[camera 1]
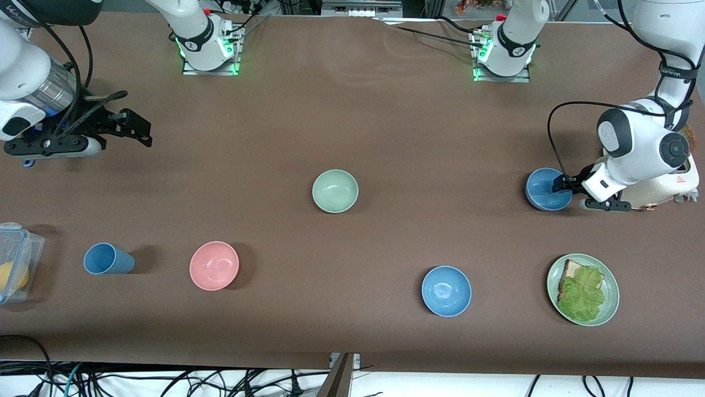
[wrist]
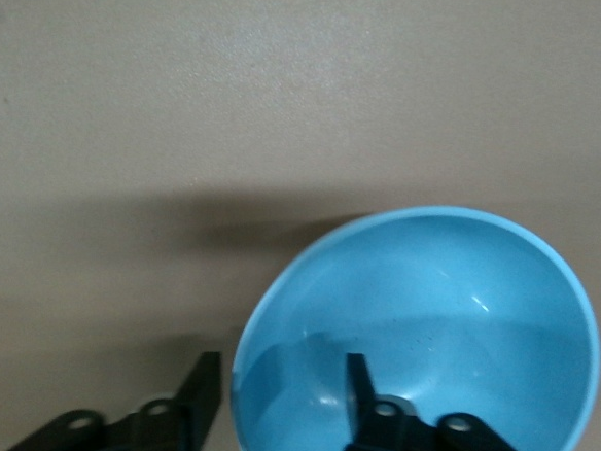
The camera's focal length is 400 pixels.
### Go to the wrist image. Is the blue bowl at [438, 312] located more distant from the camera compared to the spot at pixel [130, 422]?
yes

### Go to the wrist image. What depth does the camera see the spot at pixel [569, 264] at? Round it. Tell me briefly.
Approximately 19 cm.

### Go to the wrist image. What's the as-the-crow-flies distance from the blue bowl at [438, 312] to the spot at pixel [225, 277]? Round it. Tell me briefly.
The distance is about 10 cm.

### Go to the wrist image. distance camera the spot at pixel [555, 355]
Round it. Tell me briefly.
15 cm or so.

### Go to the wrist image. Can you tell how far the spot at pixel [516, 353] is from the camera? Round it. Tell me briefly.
I'd estimate 17 cm.

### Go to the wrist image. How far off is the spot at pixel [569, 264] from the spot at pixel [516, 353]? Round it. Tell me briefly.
Around 6 cm, point to point.

